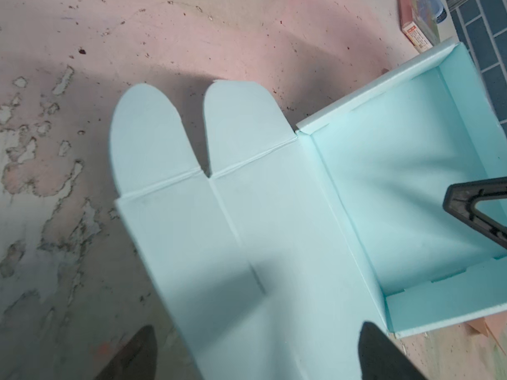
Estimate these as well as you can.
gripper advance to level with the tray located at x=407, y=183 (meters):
0.121
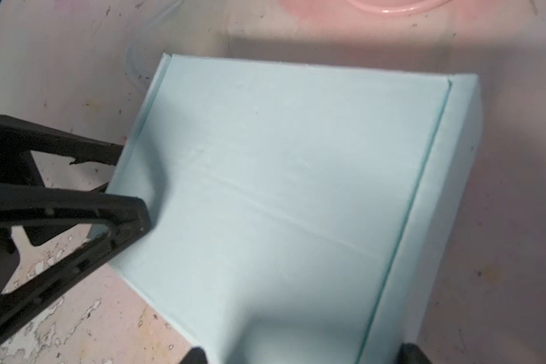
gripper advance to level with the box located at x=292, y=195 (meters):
0.033
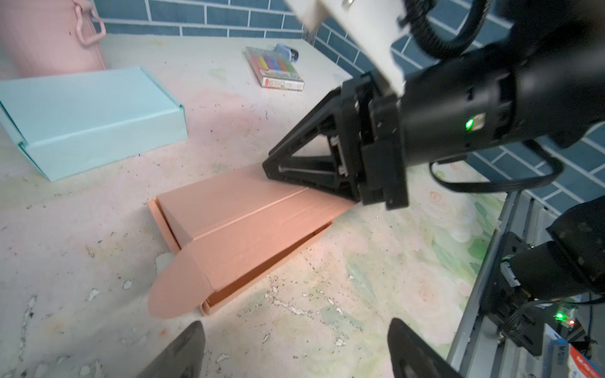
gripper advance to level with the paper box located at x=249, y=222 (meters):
0.062
